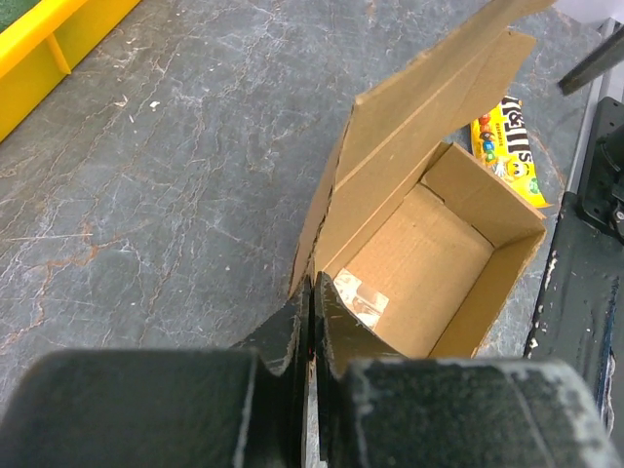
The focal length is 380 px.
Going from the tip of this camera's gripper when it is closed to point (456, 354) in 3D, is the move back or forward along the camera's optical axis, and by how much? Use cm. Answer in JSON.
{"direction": "forward", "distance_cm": 9.9}

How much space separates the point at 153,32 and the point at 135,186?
0.17m

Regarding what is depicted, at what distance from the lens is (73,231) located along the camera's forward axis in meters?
0.25

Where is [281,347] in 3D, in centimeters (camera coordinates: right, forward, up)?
(-0.8, 8.1, -2.4)

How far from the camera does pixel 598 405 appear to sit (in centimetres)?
27.7

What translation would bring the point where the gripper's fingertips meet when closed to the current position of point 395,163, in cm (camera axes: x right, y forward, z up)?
(3.7, 2.4, 5.2)

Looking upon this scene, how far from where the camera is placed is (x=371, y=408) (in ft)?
0.10

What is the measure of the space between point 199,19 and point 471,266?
13.39 inches

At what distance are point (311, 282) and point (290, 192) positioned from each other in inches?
6.90

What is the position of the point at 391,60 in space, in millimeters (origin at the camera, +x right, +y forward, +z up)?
(78, 406, 186)

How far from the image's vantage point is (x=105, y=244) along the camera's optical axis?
25.3 cm

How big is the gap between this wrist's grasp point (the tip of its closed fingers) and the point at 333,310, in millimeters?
42

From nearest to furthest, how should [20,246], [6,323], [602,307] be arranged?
[6,323]
[20,246]
[602,307]

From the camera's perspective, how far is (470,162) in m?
0.28

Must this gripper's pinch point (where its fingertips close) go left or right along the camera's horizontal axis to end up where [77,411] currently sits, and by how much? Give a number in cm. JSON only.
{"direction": "left", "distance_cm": 1.8}

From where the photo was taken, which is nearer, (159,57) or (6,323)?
(6,323)

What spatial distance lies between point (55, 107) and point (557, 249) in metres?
0.43

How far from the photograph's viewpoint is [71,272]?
0.24 m

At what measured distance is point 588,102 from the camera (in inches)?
17.86

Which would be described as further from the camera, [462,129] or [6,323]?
[462,129]

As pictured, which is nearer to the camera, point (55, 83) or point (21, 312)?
point (21, 312)

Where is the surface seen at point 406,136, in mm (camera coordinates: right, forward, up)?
(36, 155, 40)

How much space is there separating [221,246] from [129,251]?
0.199ft

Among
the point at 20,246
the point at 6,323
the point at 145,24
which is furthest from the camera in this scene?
the point at 145,24

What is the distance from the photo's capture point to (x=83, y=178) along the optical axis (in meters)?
0.27

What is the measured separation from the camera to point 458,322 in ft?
0.89

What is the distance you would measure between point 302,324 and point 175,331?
16.9 cm
